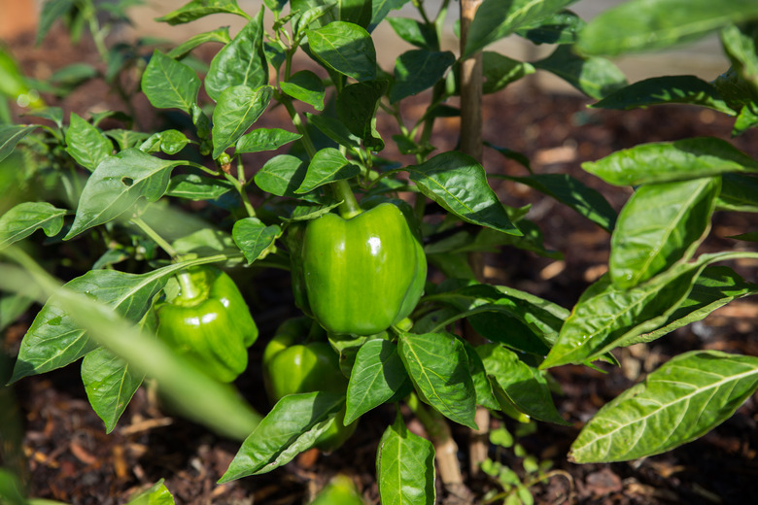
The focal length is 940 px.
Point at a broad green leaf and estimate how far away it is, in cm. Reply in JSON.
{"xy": [69, 333], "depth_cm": 57.6}
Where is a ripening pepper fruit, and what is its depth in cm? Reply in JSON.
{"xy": [361, 270], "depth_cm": 59.9}
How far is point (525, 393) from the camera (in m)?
0.609
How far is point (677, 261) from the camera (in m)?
0.485
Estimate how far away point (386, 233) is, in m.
0.599
